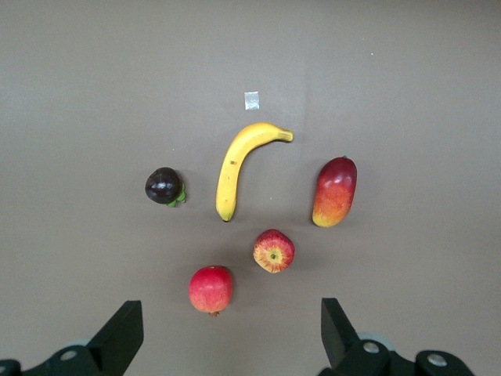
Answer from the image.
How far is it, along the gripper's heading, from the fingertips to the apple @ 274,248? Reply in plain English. The remaining forward travel before the fingers are even with the apple @ 274,248 is 32.9 cm.
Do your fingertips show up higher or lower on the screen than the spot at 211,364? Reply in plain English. The fingertips are higher in the photo.
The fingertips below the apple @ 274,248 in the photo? Yes.
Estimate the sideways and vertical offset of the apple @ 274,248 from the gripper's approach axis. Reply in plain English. The alignment correction needed for the apple @ 274,248 in the gripper's frame is 4.5 cm right and 6.1 cm down.
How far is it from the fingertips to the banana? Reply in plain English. Distance from the claw tips to the banana is estimated at 36.7 cm.
